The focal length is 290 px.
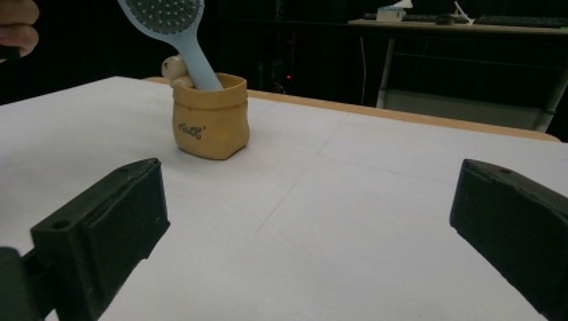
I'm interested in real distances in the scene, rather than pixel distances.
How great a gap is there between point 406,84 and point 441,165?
1.465 m

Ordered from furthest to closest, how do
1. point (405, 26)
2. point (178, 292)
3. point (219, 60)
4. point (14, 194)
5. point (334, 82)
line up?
point (334, 82) → point (219, 60) → point (405, 26) → point (14, 194) → point (178, 292)

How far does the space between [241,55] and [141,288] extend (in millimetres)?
1527

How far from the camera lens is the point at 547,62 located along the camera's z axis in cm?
127.9

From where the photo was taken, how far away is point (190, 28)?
263mm

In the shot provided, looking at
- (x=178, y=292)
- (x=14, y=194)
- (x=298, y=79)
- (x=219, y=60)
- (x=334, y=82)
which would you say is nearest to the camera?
(x=178, y=292)

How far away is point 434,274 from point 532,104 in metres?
1.630

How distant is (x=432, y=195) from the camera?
25.6 cm

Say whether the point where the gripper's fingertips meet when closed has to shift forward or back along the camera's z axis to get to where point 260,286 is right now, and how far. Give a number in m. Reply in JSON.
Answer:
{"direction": "forward", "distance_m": 0.064}

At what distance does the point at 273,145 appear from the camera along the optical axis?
34.3cm

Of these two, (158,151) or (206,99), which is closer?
(206,99)

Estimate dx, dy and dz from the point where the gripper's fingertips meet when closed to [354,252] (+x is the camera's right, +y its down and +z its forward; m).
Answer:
(0.040, 0.057, 0.088)

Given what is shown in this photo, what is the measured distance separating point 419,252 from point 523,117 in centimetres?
161.4

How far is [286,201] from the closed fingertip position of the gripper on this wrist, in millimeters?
141

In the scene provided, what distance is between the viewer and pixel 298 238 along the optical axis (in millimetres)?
212

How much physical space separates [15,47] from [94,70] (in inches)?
48.42

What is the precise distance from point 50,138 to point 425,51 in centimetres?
163.3

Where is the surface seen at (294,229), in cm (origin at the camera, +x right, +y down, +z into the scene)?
(0.8, 5.2, 22.0)

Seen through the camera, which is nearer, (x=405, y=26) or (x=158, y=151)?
(x=158, y=151)

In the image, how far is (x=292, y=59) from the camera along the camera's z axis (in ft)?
6.599

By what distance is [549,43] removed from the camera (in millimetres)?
847

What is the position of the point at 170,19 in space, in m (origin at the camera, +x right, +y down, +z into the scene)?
(-0.097, -0.122, 0.251)

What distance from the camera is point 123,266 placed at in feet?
0.237

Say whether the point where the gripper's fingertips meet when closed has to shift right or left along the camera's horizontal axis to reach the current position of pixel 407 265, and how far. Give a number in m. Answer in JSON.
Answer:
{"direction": "right", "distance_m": 0.073}

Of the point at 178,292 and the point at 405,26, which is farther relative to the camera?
the point at 405,26

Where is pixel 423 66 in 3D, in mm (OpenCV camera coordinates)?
(743, -499, 1531)

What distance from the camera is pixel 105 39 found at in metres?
1.239
